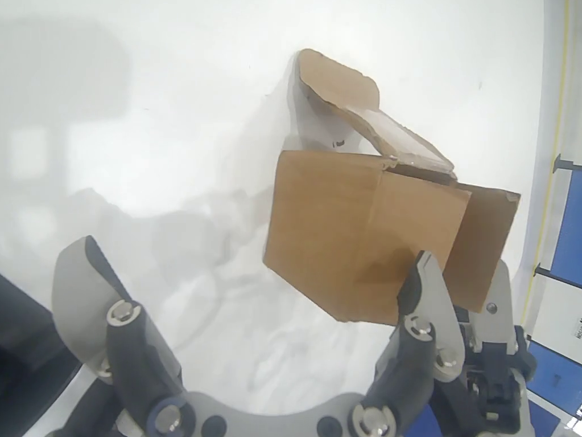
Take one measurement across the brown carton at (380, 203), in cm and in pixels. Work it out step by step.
True span ≈ 13.8 cm
Edges: (277, 168), (503, 246)
Span in the image = sqrt((503 - 277)^2 + (246 - 168)^2) = 239 px
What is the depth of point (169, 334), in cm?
18.3
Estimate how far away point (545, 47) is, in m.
1.730
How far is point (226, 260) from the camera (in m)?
0.187
